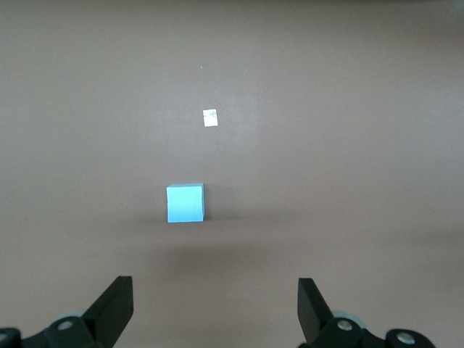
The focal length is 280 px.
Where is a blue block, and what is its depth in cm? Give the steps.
Location: (185, 197)
Edges: (185, 184), (186, 222)
Apparent span = √((186 - 185)² + (222 - 184)²) = 38 px
Actual span ≈ 6.4 cm
Distance from the camera = focal length · actual span / apparent span = 280 · 6.4 / 38 = 47.2 cm
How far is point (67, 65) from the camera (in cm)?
48.6
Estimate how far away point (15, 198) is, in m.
0.502
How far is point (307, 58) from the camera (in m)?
0.515
